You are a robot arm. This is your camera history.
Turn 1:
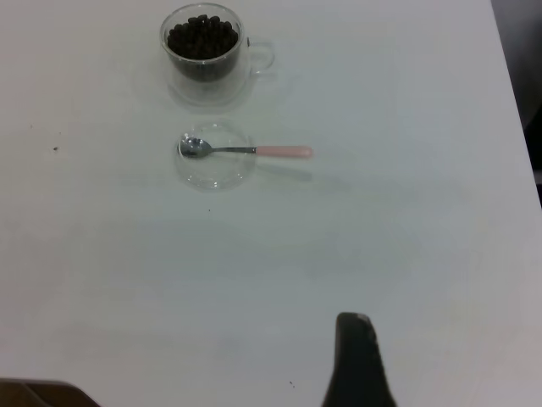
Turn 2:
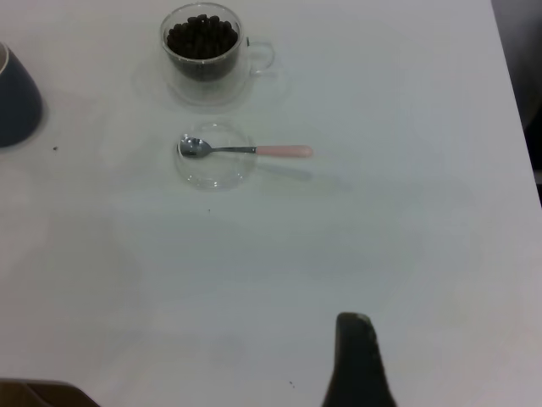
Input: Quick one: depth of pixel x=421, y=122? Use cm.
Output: ~57.1 centimetres
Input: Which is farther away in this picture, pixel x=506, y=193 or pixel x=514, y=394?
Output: pixel x=506, y=193
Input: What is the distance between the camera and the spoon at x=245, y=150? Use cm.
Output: ~55.1 centimetres
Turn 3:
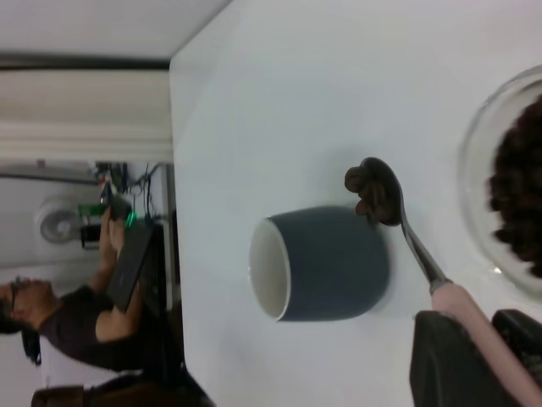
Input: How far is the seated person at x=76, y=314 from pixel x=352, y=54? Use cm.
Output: ~173.3 centimetres
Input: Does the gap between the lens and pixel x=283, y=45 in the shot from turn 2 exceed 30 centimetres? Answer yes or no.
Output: yes
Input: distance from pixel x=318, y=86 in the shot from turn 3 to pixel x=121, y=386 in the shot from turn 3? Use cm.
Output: ~175.4 centimetres
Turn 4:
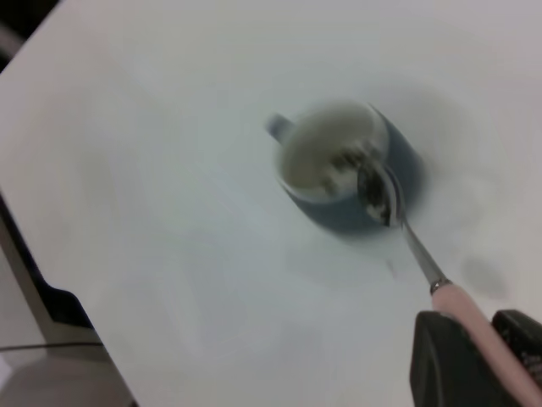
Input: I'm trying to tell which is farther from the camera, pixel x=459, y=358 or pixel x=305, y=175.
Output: pixel x=305, y=175
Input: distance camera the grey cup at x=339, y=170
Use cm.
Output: ~34.3 centimetres
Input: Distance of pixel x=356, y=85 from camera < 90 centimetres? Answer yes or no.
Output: yes
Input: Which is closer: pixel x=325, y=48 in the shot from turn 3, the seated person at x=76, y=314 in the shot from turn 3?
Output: pixel x=325, y=48 in the shot from turn 3
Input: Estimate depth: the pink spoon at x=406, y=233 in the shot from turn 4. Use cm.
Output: ~38.0 centimetres
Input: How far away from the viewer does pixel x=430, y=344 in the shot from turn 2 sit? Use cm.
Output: ~45.5 centimetres
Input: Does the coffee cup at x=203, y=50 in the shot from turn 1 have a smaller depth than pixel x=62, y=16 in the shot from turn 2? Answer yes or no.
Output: yes
